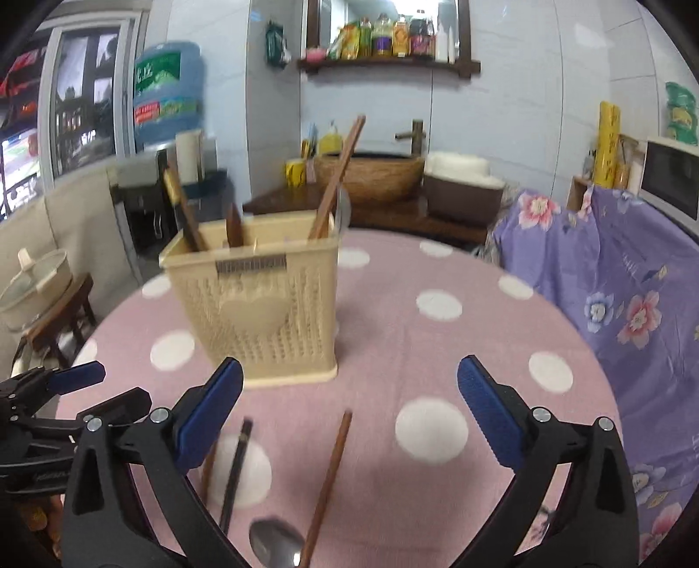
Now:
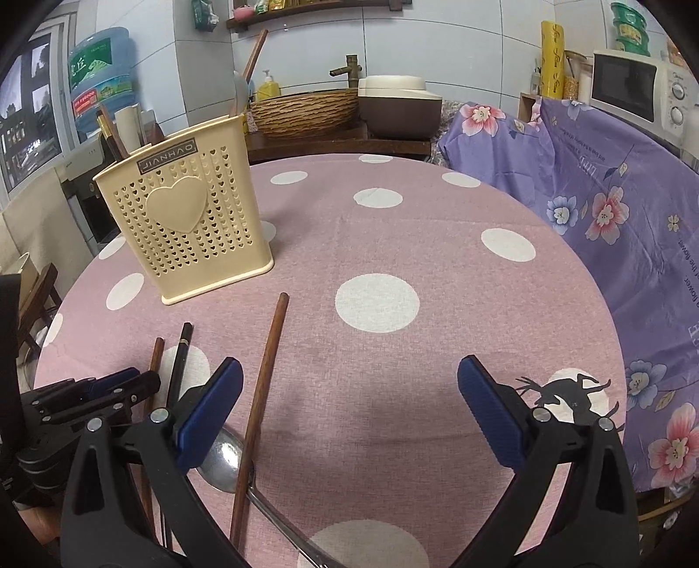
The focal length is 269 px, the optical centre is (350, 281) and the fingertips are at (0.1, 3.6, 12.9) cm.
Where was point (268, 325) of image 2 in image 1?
[331, 439]
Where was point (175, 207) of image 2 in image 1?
[252, 318]
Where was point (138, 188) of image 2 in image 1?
[213, 288]
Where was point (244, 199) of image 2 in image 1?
[326, 318]
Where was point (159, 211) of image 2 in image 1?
[234, 315]
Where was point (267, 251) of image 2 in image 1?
[333, 357]
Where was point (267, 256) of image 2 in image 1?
[332, 362]
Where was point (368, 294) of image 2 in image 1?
[426, 422]
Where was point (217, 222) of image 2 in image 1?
[294, 333]
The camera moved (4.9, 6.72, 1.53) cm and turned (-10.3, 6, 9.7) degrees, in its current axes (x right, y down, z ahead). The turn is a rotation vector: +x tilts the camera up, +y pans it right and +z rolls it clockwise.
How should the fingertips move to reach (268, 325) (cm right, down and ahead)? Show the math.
Match in image 1: (331, 439)
Lens distortion: too large to triangulate
Depth: about 21.5 cm
Right of the camera: about -6.8 cm
Down from the camera: about 3.6 cm
Offset = (right, down, depth) - fingertips = (-6.8, 3.6, 21.5) - (0.1, 3.6, 12.9) = (-6.9, 0.0, 8.6) cm
Between the fingers? no
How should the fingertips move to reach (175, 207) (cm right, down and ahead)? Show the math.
Match in image 1: (252, 318)
Lens distortion: too large to triangulate
Depth: about 18.4 cm
Right of the camera: about -14.6 cm
Down from the camera: about -6.2 cm
Offset = (right, down, depth) - fingertips = (-14.6, -6.2, 18.4) - (0.1, 3.6, 12.9) = (-14.7, -9.8, 5.5) cm
Between the fingers? no
